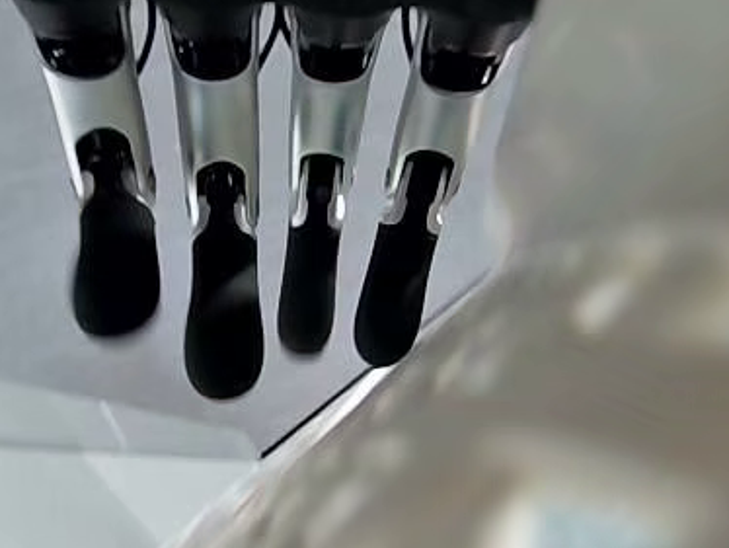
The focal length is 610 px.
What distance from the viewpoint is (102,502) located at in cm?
23.4

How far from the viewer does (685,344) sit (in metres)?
0.127

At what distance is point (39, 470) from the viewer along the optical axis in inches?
8.28

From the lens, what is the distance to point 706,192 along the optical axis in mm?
153

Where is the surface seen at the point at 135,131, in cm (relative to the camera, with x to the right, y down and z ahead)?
(-4.3, -2.7, 11.5)

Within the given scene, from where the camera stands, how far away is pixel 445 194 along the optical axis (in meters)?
0.148

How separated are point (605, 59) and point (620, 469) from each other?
100 millimetres

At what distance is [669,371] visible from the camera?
12.2 centimetres

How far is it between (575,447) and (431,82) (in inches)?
2.95

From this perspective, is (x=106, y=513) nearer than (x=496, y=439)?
No

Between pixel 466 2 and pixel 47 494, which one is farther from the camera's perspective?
pixel 47 494

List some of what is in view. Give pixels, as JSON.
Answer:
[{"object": "basket wall", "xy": [609, 478]}]

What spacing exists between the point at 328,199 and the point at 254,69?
4.5 cm

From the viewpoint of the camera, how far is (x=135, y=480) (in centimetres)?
28.0

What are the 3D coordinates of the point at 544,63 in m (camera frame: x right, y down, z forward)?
(0.045, -0.053, 0.166)

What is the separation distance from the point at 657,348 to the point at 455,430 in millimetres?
46

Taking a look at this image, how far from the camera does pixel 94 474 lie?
9.68 inches

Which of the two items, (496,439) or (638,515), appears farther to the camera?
(496,439)
